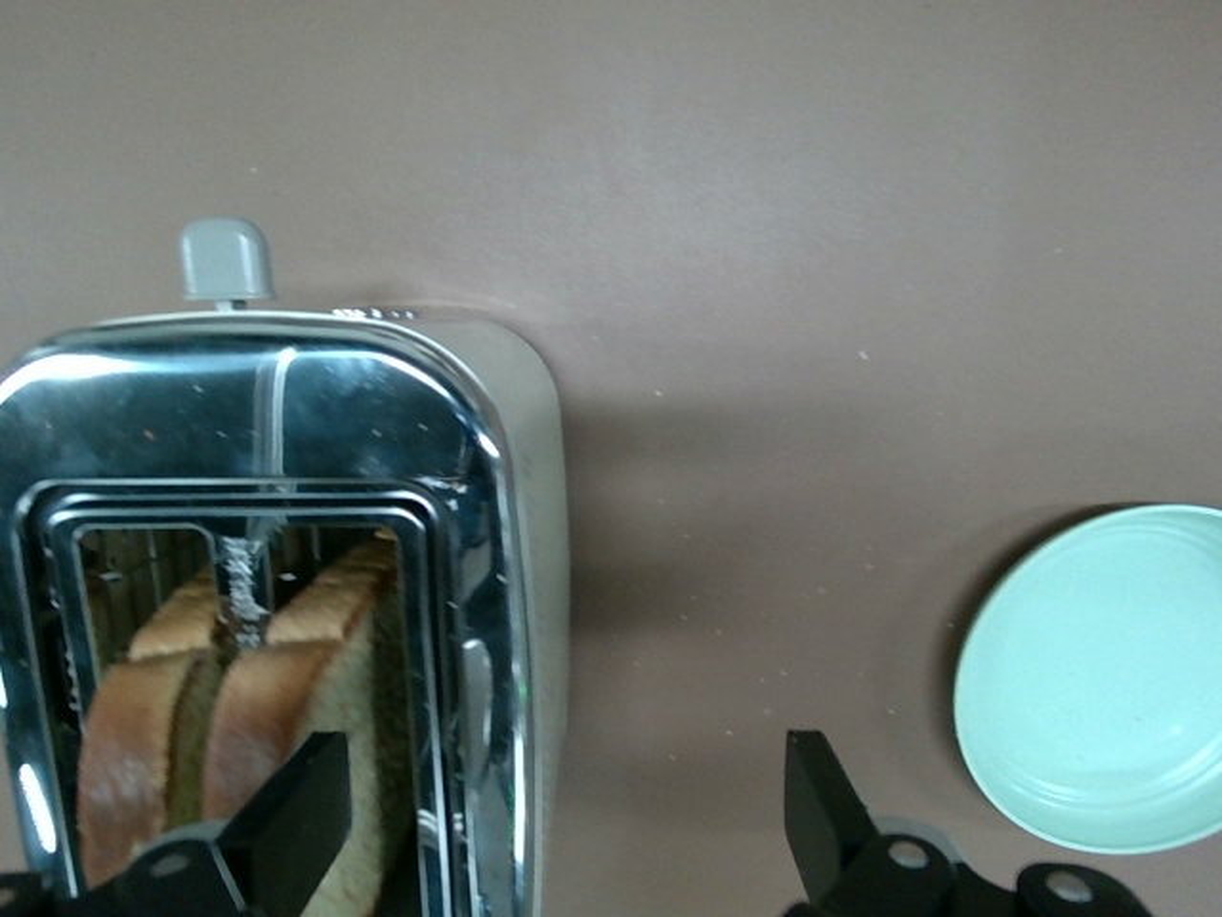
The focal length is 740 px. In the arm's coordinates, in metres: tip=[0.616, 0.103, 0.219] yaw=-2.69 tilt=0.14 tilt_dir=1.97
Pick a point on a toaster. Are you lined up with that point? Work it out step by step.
Toaster: at (239, 444)
Spot straight below the gripper: (600, 489)
Error right in the image ~ -0.088 m
Error up in the image ~ 0.063 m
Image right, in the arm's axes = (cos(yaw), sin(yaw)) = (cos(-2.69), sin(-2.69)) = (-0.900, -0.436)
Image up, in the arm's axes = (-sin(yaw), cos(yaw)) = (0.436, -0.900)
Move = error right * image right + error up * image up = -0.088 * (-0.900, -0.436) + 0.063 * (0.436, -0.900) = (0.107, -0.018) m
Target = tip + move = (0.616, 0.103) + (0.107, -0.018) = (0.723, 0.085) m
Length of the move = sqrt(0.107**2 + (-0.018)**2) = 0.109 m
Lined up (within 0.02 m)? 0.109 >= 0.02, so no
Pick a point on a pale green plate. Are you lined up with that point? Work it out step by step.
Pale green plate: at (1089, 682)
Spot straight below the gripper: (600, 489)
Error right in the image ~ 0.267 m
Error up in the image ~ -0.115 m
Image right, in the arm's axes = (cos(yaw), sin(yaw)) = (cos(-2.69), sin(-2.69)) = (-0.900, -0.436)
Image up, in the arm's axes = (-sin(yaw), cos(yaw)) = (0.436, -0.900)
Move = error right * image right + error up * image up = 0.267 * (-0.900, -0.436) + (-0.115) * (0.436, -0.900) = (-0.290, -0.013) m
Target = tip + move = (0.616, 0.103) + (-0.290, -0.013) = (0.326, 0.090) m
Length of the move = sqrt((-0.290)**2 + (-0.013)**2) = 0.290 m
Lined up (within 0.02 m)? 0.290 >= 0.02, so no
